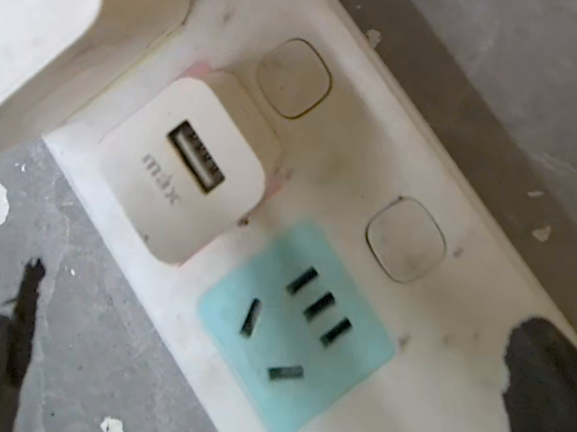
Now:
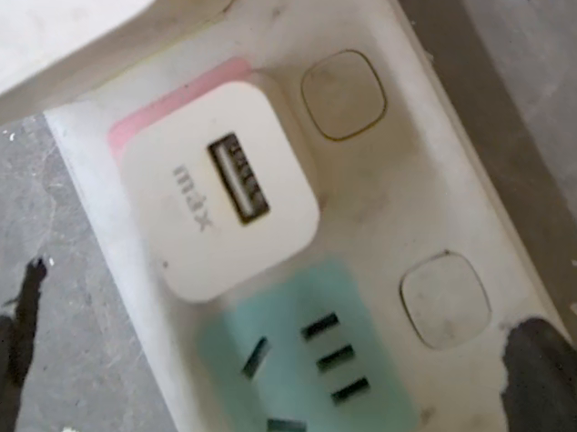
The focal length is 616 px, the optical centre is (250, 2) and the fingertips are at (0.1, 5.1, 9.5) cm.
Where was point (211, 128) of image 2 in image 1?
[168, 119]
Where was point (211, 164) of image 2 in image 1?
[172, 148]
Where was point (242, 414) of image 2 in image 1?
[246, 368]
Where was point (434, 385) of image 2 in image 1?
[406, 314]
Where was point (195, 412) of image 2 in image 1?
[205, 376]
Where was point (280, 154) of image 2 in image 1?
[227, 131]
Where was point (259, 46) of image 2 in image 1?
[216, 49]
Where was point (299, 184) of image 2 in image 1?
[246, 152]
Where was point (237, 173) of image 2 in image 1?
[196, 153]
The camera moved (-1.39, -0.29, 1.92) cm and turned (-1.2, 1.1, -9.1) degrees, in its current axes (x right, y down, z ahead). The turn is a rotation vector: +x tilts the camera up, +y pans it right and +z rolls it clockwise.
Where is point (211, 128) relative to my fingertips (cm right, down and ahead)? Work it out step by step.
Same point in image 1: (168, 119)
Lens distortion: small
Corrected for the turn = (168, 119) rotated by (1.2, -1.1, 9.1) degrees = (140, 91)
Disparity in x = 140 - 211 = -71 px
Pixels from centre = 140 - 250 = -110 px
Depth = (focal length * move right - pixels from centre * move ahead) / disparity = (616 * (-1.39) - (-110) * 1.92) / (-71) = (-856.24 - (-211.2)) / (-71) = -645.04 / (-71) = 9.1 cm
Right of the camera ≈ -0.6 cm
Down from the camera ≈ 1.7 cm
Offset = (right, down, depth) - fingertips = (-0.6, 1.7, 9.1) - (0.1, 5.1, 9.5) = (-0.7, -3.4, -0.4) cm
Between the fingers? no
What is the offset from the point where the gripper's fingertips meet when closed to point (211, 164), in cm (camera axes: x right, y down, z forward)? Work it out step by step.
Same point in image 1: (172, 148)
Lens distortion: small
Corrected for the turn = (172, 148) rotated by (1.2, -1.1, 9.1) degrees = (139, 120)
Disparity in x = 139 - 211 = -72 px
Pixels from centre = 139 - 250 = -111 px
Depth = (focal length * move right - pixels from centre * move ahead) / disparity = (616 * (-1.39) - (-111) * 1.92) / (-72) = (-856.24 - (-213.12)) / (-72) = -643.12 / (-72) = 8.9 cm
Right of the camera ≈ -0.6 cm
Down from the camera ≈ 2.2 cm
Offset = (right, down, depth) - fingertips = (-0.6, 2.2, 8.9) - (0.1, 5.1, 9.5) = (-0.7, -2.9, -0.6) cm
Between the fingers? no
